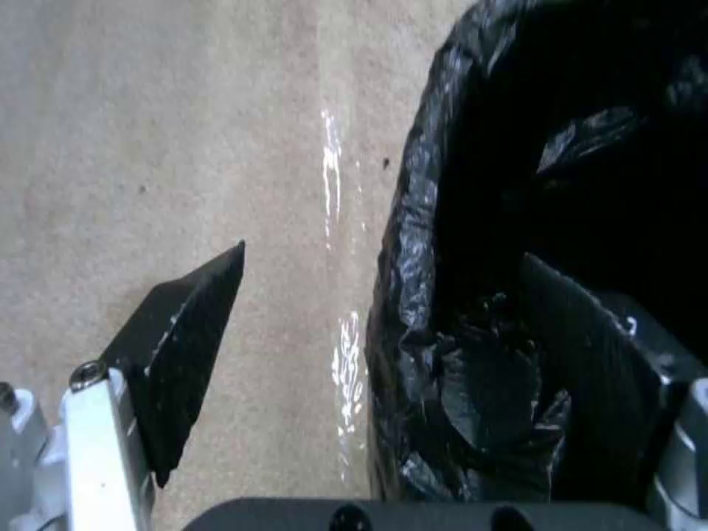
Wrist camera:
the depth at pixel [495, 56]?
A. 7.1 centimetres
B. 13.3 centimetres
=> B
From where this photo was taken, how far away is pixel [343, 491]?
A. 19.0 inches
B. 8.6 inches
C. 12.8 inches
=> C
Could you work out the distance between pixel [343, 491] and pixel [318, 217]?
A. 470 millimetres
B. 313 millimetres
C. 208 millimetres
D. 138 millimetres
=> C
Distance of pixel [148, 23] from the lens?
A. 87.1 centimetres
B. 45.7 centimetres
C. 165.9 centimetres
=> B
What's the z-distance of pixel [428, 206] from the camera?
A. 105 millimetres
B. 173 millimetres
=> A
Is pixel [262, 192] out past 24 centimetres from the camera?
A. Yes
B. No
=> A
